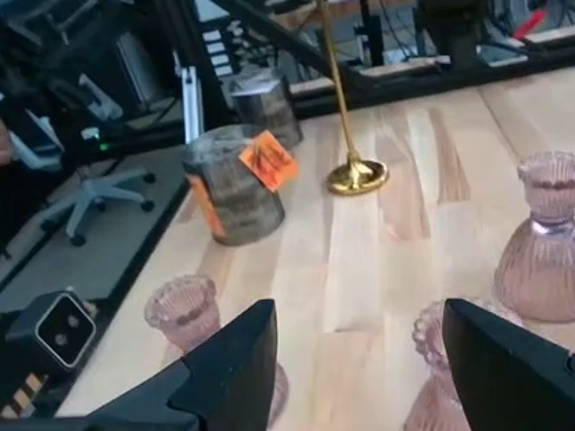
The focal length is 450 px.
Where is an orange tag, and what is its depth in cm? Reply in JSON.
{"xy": [266, 158], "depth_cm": 40.1}
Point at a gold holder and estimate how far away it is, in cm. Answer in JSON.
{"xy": [359, 178], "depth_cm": 46.8}
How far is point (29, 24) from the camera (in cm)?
63.2
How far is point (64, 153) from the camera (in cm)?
72.9
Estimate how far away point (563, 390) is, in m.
0.065
